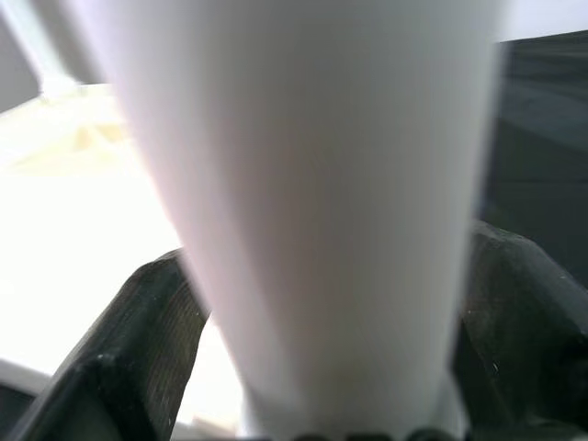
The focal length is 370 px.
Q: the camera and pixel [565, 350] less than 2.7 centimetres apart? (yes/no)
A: No.
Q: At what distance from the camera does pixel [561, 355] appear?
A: Close to 5.8 centimetres.
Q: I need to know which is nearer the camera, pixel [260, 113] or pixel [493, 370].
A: Should be pixel [260, 113].
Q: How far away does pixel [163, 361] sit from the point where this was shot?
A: I'd say 6.3 centimetres.
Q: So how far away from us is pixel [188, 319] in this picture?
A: Maybe 7.1 centimetres.
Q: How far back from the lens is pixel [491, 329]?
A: The camera is 7.0 centimetres from pixel [491, 329].
